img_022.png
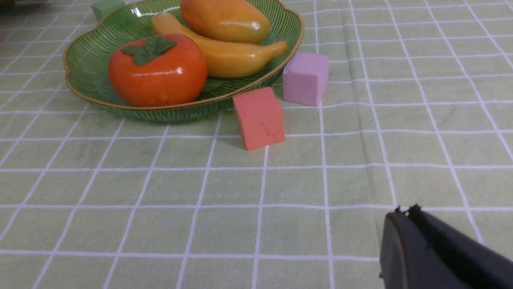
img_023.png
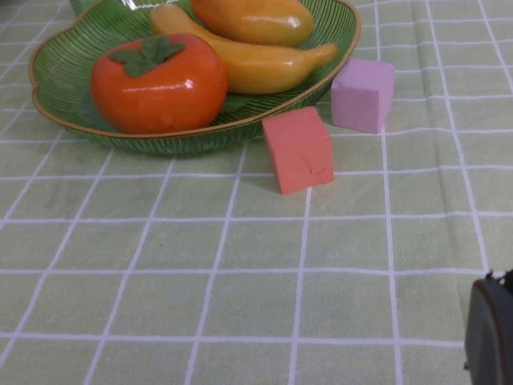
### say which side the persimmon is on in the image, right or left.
Left.

